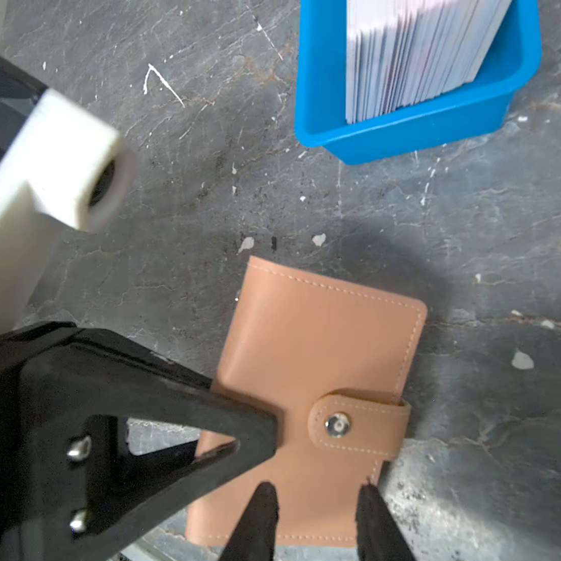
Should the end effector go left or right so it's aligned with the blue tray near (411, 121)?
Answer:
right
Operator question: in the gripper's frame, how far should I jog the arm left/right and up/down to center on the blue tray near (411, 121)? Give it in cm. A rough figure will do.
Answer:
4 centimeters right, then 9 centimeters up
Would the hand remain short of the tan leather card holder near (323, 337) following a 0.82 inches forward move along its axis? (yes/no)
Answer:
yes
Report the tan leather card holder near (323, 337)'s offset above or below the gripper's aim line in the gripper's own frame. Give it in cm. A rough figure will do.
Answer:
2 centimeters up
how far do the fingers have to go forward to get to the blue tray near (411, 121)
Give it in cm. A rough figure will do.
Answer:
10 centimeters
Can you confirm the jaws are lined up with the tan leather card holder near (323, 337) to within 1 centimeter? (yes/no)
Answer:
no
